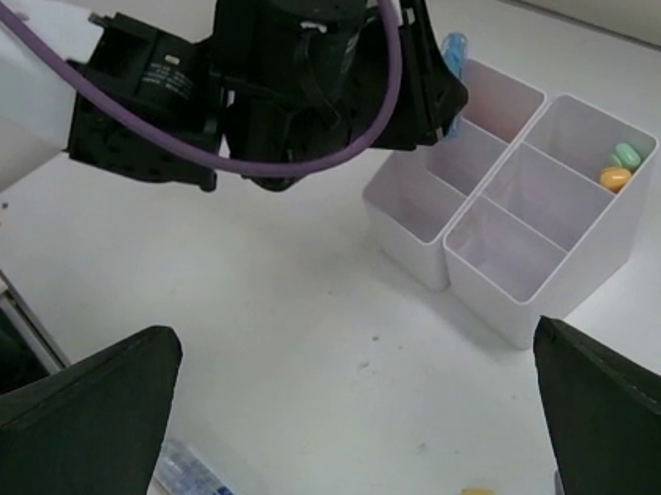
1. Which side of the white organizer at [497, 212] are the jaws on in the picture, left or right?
left
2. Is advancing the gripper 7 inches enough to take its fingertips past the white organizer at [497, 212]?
no
